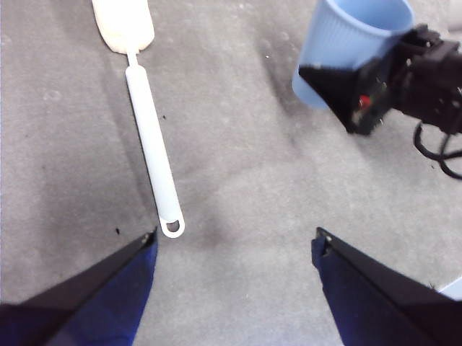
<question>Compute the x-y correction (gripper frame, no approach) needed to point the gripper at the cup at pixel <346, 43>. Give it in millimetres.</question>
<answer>Go 91mm right and 77mm up.</answer>
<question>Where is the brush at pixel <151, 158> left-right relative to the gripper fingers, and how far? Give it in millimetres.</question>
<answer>Just about 73mm left.</answer>
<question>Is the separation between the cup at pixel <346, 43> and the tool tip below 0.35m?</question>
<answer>yes</answer>
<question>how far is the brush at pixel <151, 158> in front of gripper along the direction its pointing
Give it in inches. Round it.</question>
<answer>Something like 6in.</answer>
